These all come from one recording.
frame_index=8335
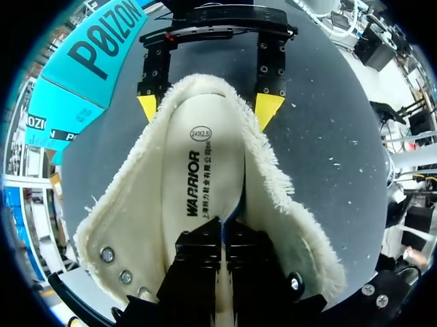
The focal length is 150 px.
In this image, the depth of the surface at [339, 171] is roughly 10.7 centimeters.
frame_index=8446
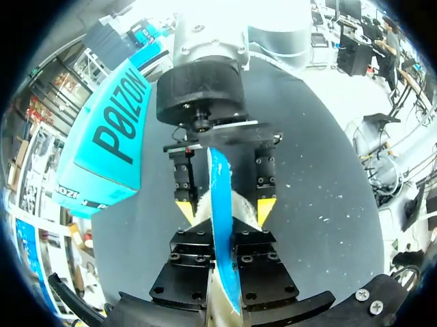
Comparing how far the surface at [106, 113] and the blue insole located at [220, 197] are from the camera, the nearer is the blue insole located at [220, 197].
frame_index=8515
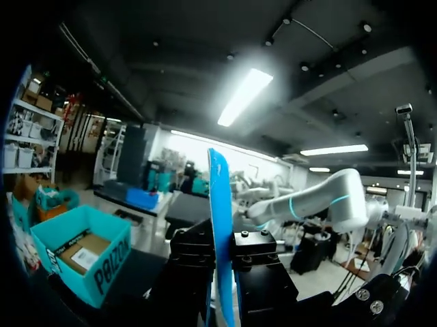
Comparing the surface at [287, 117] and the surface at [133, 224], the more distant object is the surface at [287, 117].
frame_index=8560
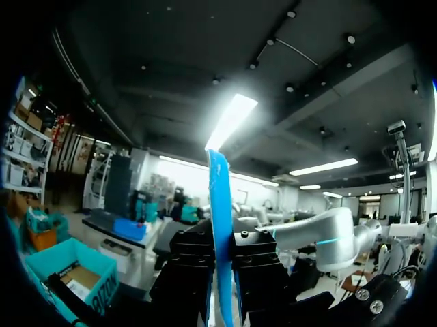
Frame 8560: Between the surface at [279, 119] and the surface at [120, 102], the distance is 385.0 centimeters.
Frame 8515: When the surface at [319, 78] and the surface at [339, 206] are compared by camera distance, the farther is the surface at [319, 78].
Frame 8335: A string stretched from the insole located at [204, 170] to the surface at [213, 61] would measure 13.9 centimeters.
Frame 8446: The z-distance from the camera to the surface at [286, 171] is 18.6 centimeters.
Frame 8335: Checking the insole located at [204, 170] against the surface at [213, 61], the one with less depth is the insole located at [204, 170].
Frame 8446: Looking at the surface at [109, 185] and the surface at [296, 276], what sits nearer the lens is the surface at [296, 276].
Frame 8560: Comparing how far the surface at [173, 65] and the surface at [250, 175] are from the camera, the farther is the surface at [250, 175].
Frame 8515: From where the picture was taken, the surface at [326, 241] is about 161.1 centimeters away.
